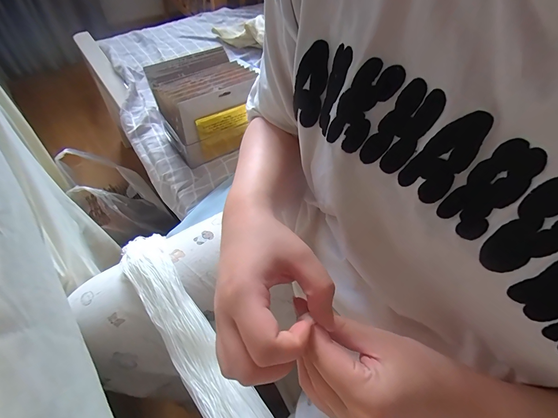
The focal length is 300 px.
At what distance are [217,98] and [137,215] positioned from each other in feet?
1.360

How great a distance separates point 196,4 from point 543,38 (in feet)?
5.151

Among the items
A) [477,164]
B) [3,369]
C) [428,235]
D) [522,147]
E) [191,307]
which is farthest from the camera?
[191,307]

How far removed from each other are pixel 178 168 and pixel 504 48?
0.605 meters

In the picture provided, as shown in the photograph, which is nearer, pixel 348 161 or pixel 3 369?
pixel 3 369

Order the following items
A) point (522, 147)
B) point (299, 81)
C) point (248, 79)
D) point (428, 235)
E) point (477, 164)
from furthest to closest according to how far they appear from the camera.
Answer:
point (248, 79) > point (299, 81) > point (428, 235) > point (477, 164) > point (522, 147)

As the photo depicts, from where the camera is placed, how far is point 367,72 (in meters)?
0.212

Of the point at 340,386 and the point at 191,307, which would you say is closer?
the point at 340,386

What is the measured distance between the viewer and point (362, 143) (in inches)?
9.27

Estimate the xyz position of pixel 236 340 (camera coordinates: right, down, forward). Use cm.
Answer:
(-2.8, 8.5, 19.4)

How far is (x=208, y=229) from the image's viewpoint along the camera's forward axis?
40.8cm

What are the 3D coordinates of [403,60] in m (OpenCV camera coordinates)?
(0.083, -0.099, 0.201)

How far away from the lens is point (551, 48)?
0.151 meters

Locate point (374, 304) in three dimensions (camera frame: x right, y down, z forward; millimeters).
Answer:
(93, 94, 294)

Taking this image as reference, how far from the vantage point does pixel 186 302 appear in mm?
335

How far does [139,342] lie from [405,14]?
1.320ft

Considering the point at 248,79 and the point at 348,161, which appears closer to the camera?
the point at 348,161

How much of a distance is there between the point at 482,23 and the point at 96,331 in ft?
1.429

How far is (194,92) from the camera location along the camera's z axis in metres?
0.587

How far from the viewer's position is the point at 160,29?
3.423 ft

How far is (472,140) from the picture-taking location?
18.9cm

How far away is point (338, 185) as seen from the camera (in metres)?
0.252

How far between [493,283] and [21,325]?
297 mm
